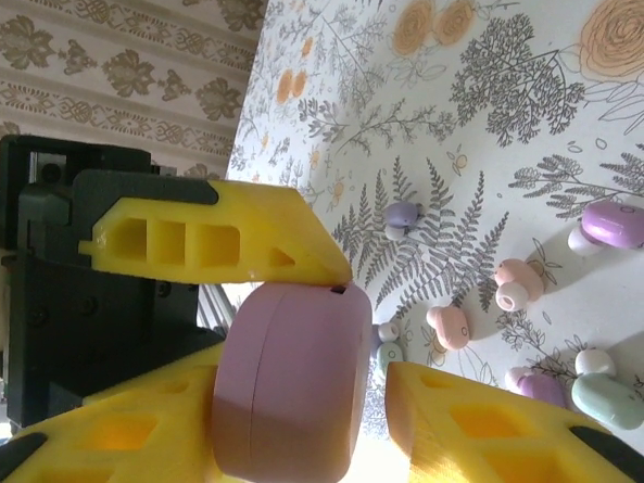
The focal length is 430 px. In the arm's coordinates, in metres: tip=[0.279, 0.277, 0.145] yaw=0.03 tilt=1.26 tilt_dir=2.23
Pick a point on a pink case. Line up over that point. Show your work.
Pink case: at (291, 375)
Where the gripper would land: (611, 389)
Gap right in the image ≈ 0.014 m (as if seen from straight overhead; perspective puts the point's pixel left of the landing spot)
Gap up in the image ≈ 0.001 m
Image right, in the arm's axes = (cos(yaw), sin(yaw)) = (cos(0.03), sin(0.03)) = (1.000, 0.030)
Image up, in the arm's axes = (-sin(yaw), cos(yaw)) = (-0.030, 1.000)
Move = gap right · image right + gap up · image up = 0.014 · (1.000, 0.030) + 0.001 · (-0.030, 1.000) = (0.014, 0.001) m
New position = tip + move = (0.279, 0.277) + (0.014, 0.001) = (0.293, 0.278) m
Distance to move = √(0.014² + 0.001²) = 0.014 m
Lined up to begin with (within 0.02 m)? 0.014 < 0.02, so yes
